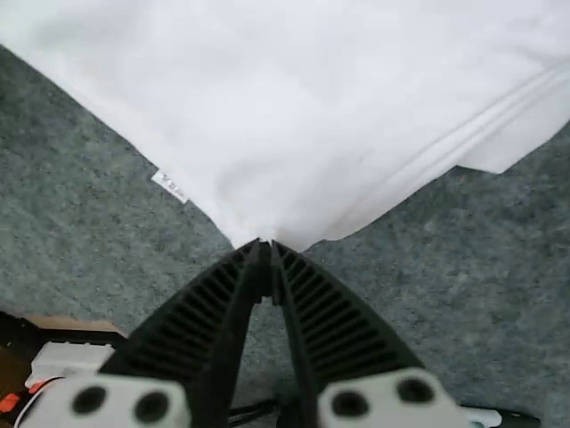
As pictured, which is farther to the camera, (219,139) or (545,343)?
(545,343)

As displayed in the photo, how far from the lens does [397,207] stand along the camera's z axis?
16.1cm

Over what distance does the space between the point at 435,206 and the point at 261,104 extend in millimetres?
78

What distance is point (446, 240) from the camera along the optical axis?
167 mm

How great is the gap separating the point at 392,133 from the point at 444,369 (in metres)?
0.147

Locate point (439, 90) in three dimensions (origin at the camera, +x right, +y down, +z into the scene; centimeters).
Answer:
(5.2, -3.8, 13.2)

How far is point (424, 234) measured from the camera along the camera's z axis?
16.7cm

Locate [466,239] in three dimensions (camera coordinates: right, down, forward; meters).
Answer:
(0.076, 0.013, 0.165)

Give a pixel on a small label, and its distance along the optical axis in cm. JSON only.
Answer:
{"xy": [169, 185], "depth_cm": 17.5}

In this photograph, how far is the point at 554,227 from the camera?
6.13 inches

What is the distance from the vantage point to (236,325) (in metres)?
0.106

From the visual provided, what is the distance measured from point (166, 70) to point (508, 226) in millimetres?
142

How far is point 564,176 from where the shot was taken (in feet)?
0.469

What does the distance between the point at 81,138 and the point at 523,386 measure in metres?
0.251

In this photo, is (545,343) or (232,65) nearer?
(232,65)

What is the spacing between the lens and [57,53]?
0.483 ft

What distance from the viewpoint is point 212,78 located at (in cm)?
14.2

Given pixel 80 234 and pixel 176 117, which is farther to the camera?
pixel 80 234
